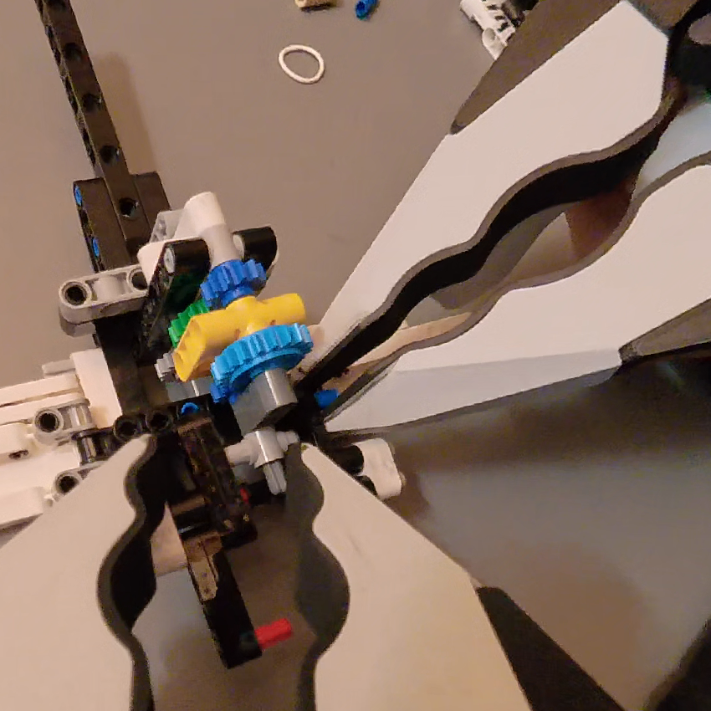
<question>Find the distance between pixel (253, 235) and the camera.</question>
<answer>6.1 inches</answer>
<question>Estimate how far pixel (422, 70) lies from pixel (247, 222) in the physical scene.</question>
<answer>4.5 inches</answer>
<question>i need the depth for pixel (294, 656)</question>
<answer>6.5 inches</answer>
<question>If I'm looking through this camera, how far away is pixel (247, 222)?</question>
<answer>9.2 inches</answer>
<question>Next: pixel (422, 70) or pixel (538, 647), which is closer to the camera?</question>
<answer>Pixel (538, 647)</answer>
